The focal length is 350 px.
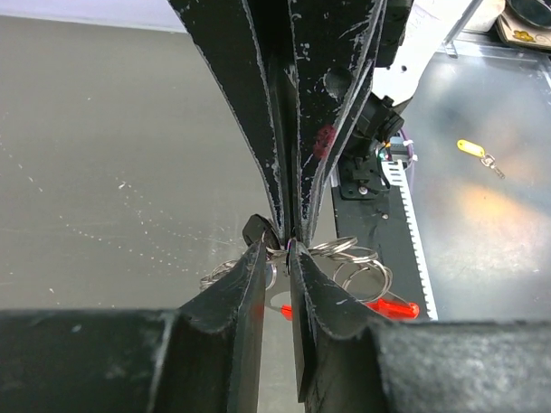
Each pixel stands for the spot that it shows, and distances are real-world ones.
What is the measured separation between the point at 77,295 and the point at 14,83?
0.369m

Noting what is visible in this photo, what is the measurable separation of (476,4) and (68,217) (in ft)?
2.638

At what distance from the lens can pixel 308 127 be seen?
107mm

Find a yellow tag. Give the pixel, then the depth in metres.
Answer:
(471, 148), 0.630 metres

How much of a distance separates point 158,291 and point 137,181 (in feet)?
0.545

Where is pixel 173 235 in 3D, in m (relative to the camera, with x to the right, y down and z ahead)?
(-0.140, 0.040, 0.484)

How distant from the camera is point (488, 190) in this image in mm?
598

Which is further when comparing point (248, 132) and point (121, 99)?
point (121, 99)

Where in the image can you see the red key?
(394, 307)

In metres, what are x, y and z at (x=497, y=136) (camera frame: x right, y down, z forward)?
(0.414, -0.130, 0.656)

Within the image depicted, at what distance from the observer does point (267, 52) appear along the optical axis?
9.4cm

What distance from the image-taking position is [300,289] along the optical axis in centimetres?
9.4

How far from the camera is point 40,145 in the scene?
51.1cm

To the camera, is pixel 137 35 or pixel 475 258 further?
pixel 137 35

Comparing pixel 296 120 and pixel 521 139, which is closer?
pixel 296 120

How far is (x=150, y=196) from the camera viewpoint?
504 millimetres

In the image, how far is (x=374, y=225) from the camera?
1.753 ft

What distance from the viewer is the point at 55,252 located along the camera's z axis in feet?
1.478

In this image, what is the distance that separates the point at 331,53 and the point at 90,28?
701mm
